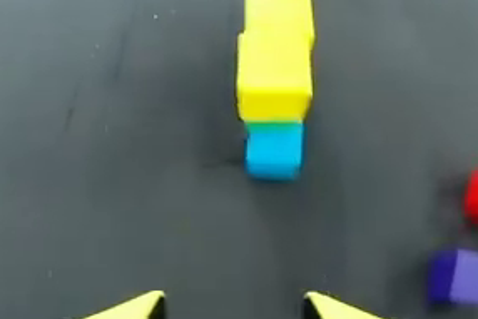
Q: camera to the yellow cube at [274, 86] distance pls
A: The camera is 14.3 cm from the yellow cube at [274, 86].
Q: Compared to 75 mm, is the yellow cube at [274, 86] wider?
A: No
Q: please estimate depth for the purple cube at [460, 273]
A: Estimated at 17.0 cm.
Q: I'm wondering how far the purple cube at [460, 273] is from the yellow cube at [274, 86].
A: Somewhere around 15.4 cm.
